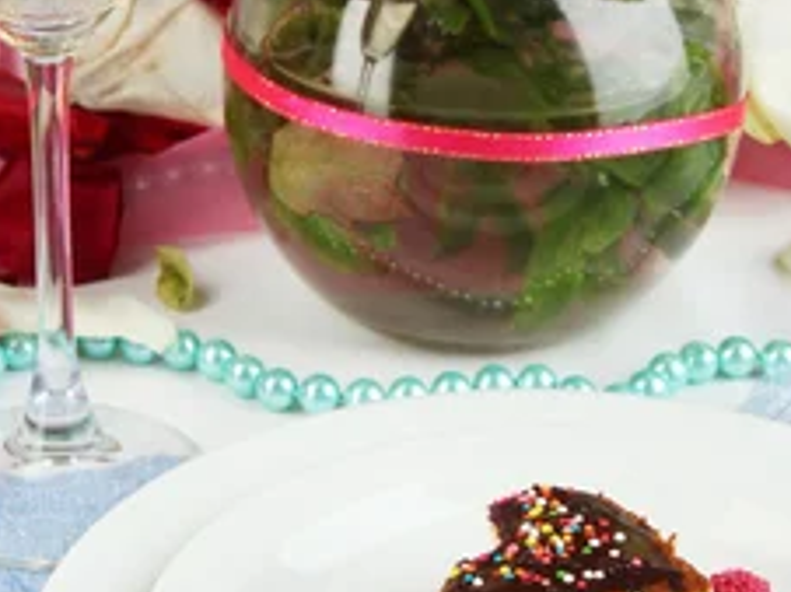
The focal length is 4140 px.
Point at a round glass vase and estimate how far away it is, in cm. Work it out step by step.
Position in the image: (484, 82)
Edge pixels: (236, 155), (740, 92)
Size in pixels = √((740 - 236)² + (155 - 92)²) = 508 px
True size ≈ 11.3 cm
Depth = focal length · true size / size in pixels = 4140 · 11.3 / 508 = 92.1 cm
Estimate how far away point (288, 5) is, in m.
0.930
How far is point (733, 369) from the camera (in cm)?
93.6
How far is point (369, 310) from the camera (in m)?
0.942
